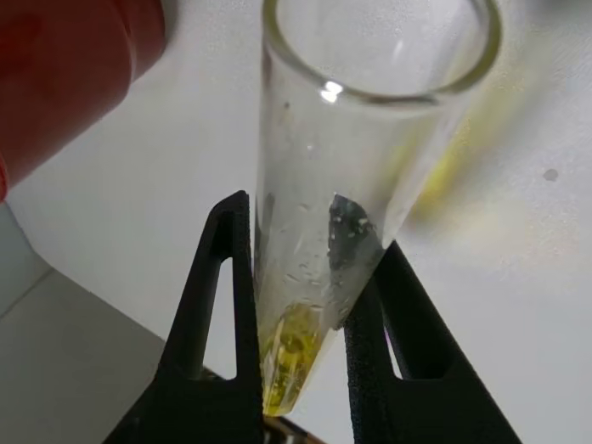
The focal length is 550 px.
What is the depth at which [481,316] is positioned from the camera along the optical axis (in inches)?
9.12

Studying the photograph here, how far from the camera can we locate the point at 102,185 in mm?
350

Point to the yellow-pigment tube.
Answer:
[355, 149]

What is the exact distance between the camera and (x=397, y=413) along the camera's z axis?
0.077m

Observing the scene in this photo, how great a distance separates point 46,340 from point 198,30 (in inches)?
19.47

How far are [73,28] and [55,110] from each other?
0.091ft

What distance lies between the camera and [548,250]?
19.2cm

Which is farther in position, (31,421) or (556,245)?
(31,421)

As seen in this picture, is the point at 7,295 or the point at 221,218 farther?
the point at 7,295

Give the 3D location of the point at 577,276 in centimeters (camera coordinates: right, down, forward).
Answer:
(9.4, 1.8, 19.2)

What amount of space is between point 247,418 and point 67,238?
0.414m

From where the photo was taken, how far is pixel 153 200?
1.068ft

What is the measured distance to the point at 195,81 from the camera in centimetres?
23.6

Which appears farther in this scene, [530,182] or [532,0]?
[530,182]

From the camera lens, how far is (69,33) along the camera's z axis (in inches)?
6.90

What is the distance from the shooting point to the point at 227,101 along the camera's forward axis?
0.233 metres

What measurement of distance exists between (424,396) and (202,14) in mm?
175

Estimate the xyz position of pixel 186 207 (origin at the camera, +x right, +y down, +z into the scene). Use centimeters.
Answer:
(-6.3, -0.8, 30.8)
